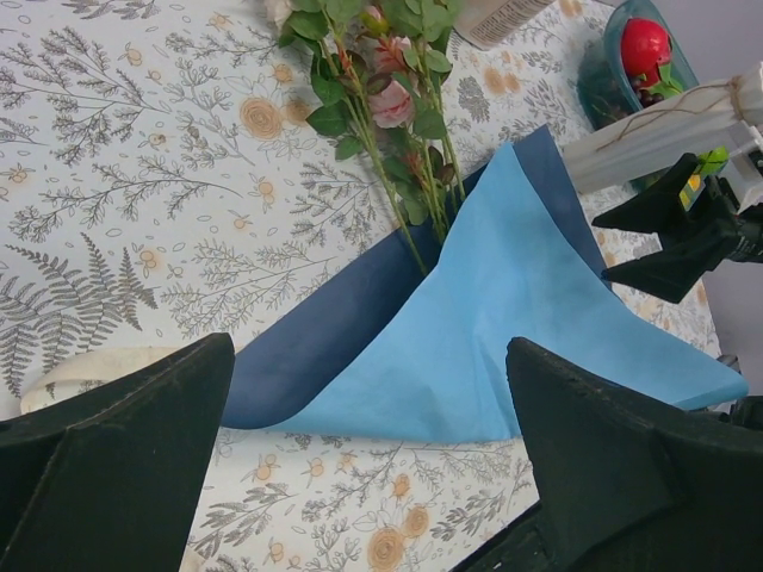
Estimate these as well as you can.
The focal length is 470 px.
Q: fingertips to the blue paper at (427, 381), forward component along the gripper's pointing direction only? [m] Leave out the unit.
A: 0.114
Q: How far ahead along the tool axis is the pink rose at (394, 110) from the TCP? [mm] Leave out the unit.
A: 347
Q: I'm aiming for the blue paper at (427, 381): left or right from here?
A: right
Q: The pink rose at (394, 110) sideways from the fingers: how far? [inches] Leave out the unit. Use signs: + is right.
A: +0.8
